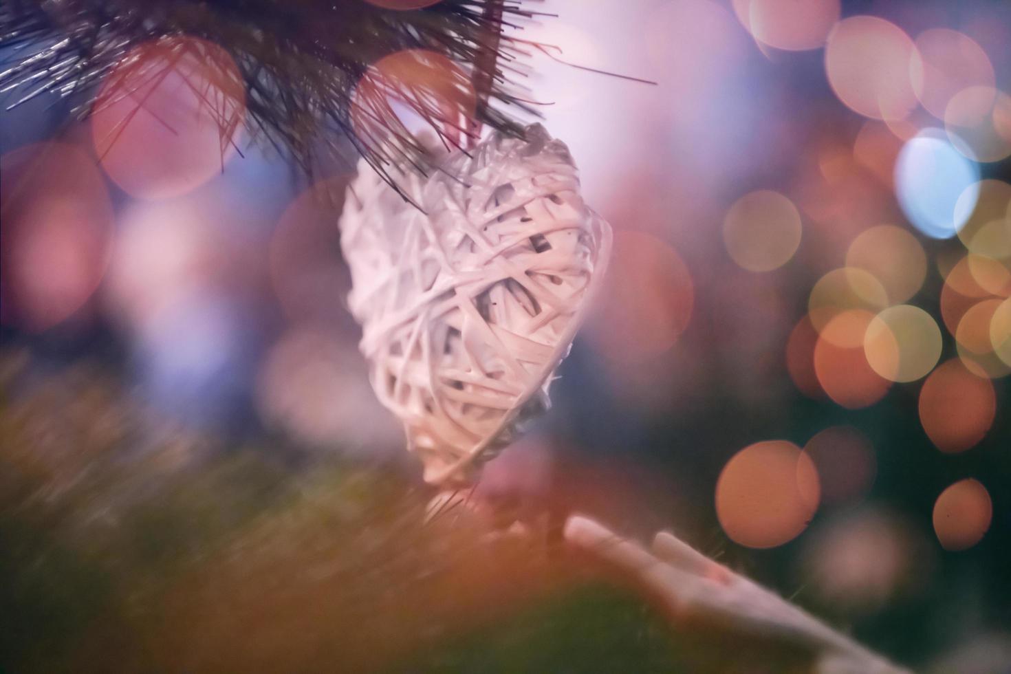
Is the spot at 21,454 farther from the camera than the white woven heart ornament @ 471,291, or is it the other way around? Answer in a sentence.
The white woven heart ornament @ 471,291 is the farther one.
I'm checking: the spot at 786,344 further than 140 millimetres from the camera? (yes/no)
yes
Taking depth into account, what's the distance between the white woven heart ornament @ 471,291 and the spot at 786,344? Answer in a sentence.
It's about 146 millimetres.
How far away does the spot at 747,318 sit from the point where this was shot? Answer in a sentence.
It's 294 millimetres away.
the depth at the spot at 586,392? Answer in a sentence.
The depth is 290 millimetres.
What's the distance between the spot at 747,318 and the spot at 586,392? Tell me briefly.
Looks like 67 millimetres.
